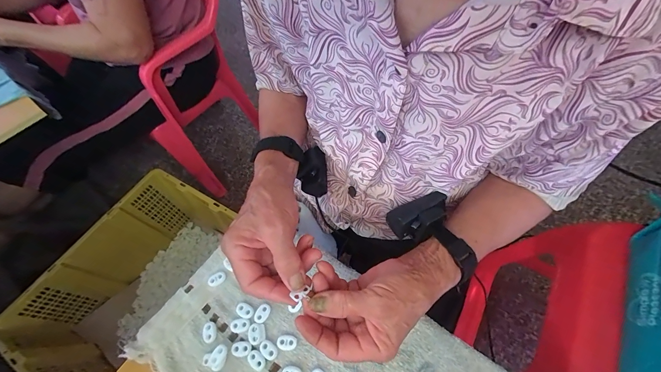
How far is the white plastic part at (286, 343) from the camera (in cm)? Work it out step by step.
Endpoints: (276, 342), (297, 342)
Physical size ~ 2.4 cm
Size in the image = 297 - 276 = 21 px
Focal length ~ 280 px
Depth = focal length * physical size / size in the image = 280 * 2.4 / 21 = 32.0 cm
